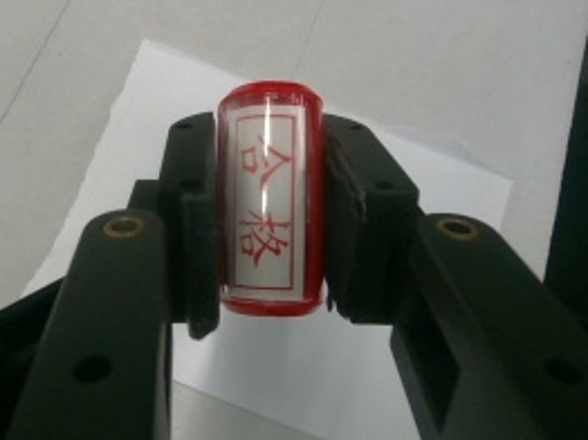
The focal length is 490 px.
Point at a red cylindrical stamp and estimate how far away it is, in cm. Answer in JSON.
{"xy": [268, 113], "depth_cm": 10.1}
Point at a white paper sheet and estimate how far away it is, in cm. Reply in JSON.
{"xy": [306, 369], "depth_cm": 15.8}
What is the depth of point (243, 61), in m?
0.186
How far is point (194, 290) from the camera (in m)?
0.089
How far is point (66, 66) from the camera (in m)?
0.180
